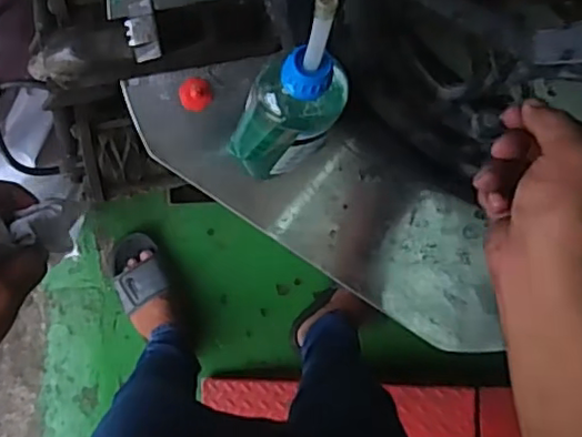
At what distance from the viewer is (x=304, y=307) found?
1.348m

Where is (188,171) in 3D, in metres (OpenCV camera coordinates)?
(-0.086, -0.040, 0.558)

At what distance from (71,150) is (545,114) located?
38.6cm

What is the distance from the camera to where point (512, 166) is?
0.451 meters

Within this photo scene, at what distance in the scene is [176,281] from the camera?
1.319 m

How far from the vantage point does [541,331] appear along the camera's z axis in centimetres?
40.5

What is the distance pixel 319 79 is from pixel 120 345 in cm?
103.3

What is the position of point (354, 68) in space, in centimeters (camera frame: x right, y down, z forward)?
(4.0, -9.8, 44.4)

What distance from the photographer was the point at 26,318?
4.276 feet

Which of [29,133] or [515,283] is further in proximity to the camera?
[29,133]

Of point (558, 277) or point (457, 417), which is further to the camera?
point (457, 417)

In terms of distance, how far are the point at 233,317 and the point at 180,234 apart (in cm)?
19.6

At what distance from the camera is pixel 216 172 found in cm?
56.6

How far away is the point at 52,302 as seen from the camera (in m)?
1.288

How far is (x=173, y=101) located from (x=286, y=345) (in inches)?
34.68

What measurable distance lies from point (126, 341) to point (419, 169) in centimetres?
89.0

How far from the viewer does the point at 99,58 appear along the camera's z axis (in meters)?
0.505

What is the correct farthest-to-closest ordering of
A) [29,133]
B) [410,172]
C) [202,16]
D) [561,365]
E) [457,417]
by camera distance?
[29,133] → [457,417] → [410,172] → [202,16] → [561,365]

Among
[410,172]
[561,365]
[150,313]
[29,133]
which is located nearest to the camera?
[561,365]

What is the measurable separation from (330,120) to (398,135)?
0.089 m

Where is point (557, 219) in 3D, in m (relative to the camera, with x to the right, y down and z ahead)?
(0.145, -0.001, 0.404)

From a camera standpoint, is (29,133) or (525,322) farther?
(29,133)

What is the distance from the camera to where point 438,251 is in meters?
0.607
